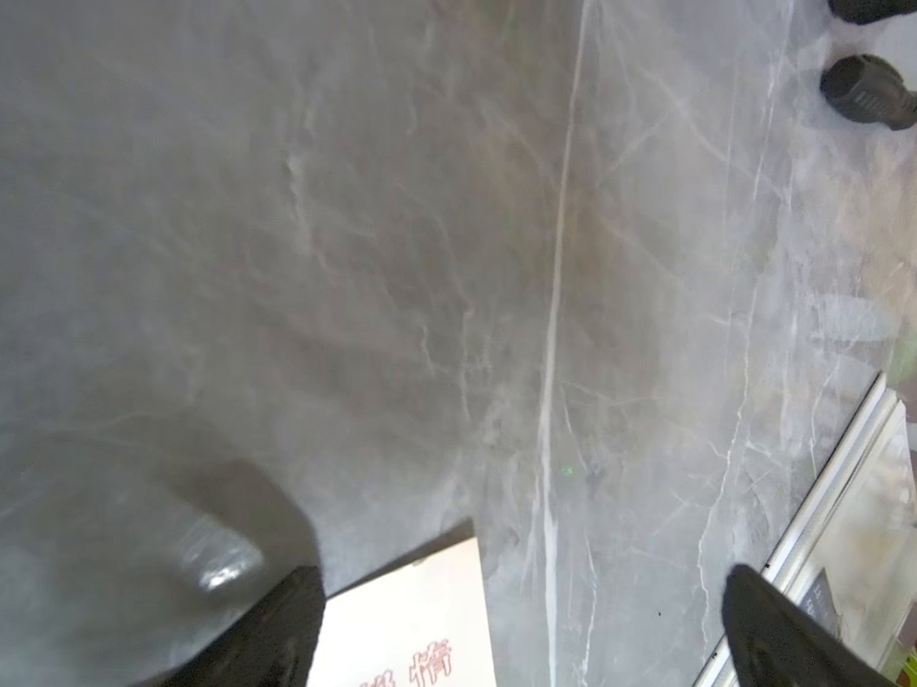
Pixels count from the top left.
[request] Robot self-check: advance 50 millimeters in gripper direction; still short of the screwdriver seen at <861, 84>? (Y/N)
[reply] Y
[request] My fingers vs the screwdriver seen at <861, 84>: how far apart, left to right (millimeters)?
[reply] right by 134
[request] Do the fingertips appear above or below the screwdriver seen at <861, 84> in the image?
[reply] below
